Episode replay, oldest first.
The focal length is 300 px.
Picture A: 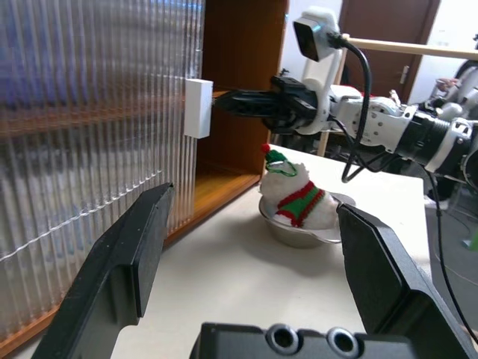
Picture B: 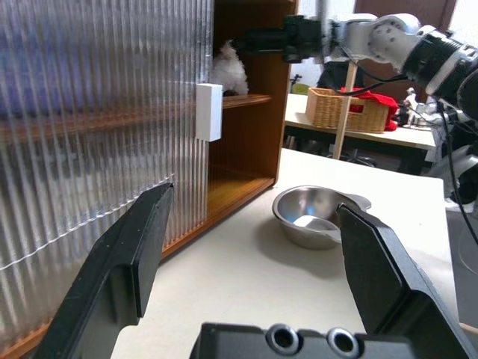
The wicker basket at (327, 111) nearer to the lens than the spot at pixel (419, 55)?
no
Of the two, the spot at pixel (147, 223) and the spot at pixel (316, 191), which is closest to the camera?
the spot at pixel (147, 223)
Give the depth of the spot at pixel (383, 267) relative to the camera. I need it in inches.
3.0 inches
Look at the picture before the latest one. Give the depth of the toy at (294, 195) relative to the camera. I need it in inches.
15.2 inches
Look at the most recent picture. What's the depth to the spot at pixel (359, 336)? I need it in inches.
2.4 inches
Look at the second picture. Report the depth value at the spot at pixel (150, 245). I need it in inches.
3.1 inches
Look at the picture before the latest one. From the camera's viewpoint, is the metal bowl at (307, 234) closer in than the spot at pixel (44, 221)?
no
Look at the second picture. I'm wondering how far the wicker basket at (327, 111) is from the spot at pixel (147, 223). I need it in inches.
43.1 inches
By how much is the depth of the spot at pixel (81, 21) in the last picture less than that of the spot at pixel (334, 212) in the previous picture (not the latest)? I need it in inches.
7.6 inches
